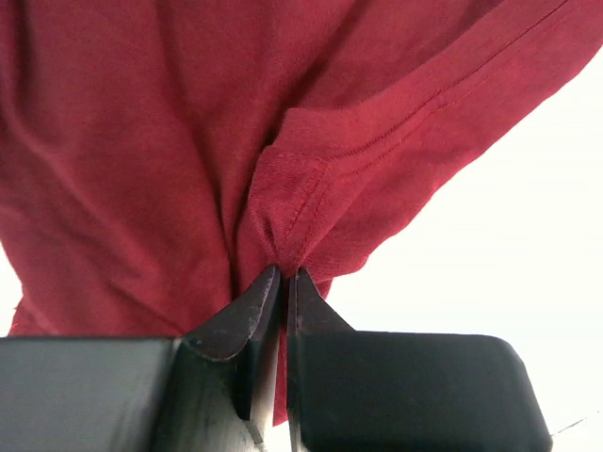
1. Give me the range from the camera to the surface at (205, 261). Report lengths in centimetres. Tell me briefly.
The camera is 16.5 centimetres from the surface at (205, 261).
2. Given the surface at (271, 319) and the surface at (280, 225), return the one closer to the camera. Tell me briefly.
The surface at (271, 319) is closer to the camera.
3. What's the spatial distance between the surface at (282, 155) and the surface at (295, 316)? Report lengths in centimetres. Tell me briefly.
The distance is about 7.7 centimetres.
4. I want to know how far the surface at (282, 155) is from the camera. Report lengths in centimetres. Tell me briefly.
15.1 centimetres, roughly.
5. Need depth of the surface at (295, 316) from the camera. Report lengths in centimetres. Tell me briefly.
Roughly 9.7 centimetres.
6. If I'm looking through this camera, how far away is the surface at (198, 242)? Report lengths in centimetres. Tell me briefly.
The depth is 16.3 centimetres.
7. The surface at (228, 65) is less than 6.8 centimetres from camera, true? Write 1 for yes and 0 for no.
0
